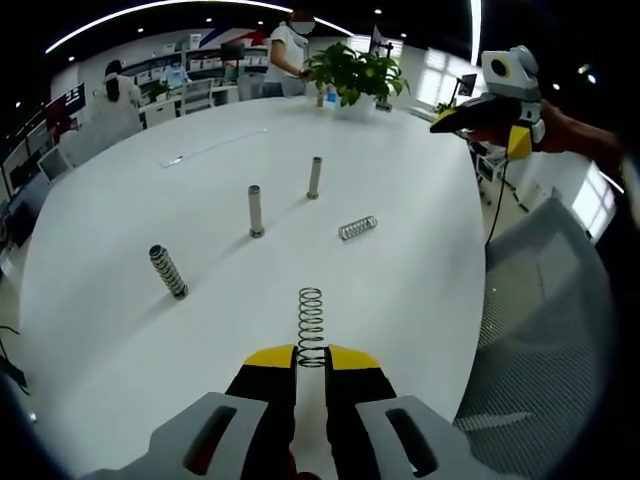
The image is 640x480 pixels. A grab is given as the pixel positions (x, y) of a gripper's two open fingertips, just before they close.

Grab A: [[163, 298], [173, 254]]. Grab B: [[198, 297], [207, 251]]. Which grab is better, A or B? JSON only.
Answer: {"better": "A", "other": "misses"}

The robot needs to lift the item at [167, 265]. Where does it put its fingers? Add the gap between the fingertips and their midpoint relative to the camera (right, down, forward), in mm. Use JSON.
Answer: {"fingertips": [[153, 287], [187, 262]], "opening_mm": 38, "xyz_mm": [-120, 21, 145]}

